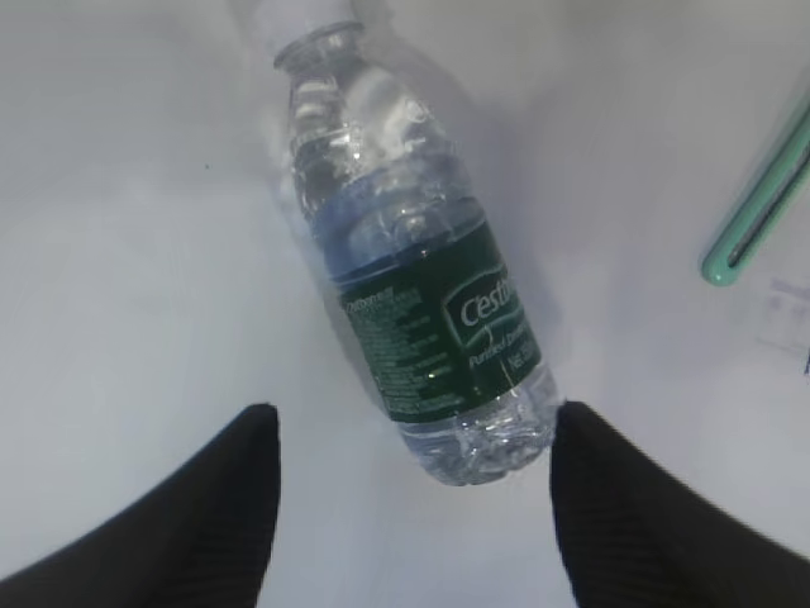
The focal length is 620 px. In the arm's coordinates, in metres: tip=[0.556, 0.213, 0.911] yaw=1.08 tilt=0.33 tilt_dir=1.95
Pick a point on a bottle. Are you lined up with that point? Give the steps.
Bottle: pixel (392, 212)
Going straight down, the gripper lands at: (339, 323)
Gap right in the picture ~ 0.012 m
Gap up in the picture ~ 0.045 m
Picture right, in the arm's axes = (cos(yaw), sin(yaw)) = (cos(1.08), sin(1.08)) = (0.471, 0.882)
Picture up, in the arm's axes = (-sin(yaw), cos(yaw)) = (-0.882, 0.471)
Move = gap right * picture right + gap up * picture up = 0.012 * (0.471, 0.882) + 0.045 * (-0.882, 0.471) = (-0.034, 0.032) m
Goal = tip + move = (0.556, 0.213) + (-0.034, 0.032) = (0.522, 0.245) m
Distance to move = sqrt((-0.034)**2 + 0.032**2) = 0.047 m
Lined up (within 0.02 m)? 0.047 >= 0.02, so no
